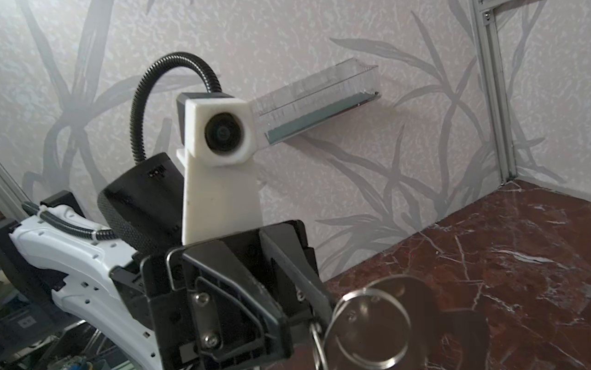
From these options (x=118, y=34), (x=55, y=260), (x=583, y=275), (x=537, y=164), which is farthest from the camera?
(x=537, y=164)

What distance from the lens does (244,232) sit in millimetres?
186

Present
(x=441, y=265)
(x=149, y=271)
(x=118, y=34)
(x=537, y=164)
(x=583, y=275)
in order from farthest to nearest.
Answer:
(x=537, y=164)
(x=118, y=34)
(x=441, y=265)
(x=583, y=275)
(x=149, y=271)

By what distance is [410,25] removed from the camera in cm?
68.8

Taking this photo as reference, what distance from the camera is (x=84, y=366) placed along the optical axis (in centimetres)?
68.4

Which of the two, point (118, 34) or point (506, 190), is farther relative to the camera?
point (506, 190)

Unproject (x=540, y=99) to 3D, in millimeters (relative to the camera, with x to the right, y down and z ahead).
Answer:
(526, -171, 634)

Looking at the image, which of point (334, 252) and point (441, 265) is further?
point (334, 252)

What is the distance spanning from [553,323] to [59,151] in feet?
2.928

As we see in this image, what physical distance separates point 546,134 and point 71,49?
96.1 centimetres

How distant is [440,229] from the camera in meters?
0.683

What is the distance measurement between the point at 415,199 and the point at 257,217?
0.677 meters

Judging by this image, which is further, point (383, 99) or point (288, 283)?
point (383, 99)

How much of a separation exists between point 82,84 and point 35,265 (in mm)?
384

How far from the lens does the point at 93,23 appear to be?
0.620 m

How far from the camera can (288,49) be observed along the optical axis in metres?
0.670

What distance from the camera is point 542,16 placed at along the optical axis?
1.869 ft

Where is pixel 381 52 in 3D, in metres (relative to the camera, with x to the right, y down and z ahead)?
(0.193, -0.270, 0.694)

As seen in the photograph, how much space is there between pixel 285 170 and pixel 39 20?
19.46 inches

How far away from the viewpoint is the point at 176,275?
0.171 m

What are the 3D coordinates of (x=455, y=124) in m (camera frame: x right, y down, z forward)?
(0.402, -0.139, 0.753)

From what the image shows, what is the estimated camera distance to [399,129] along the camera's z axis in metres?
0.739

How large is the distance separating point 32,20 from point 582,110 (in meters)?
1.005
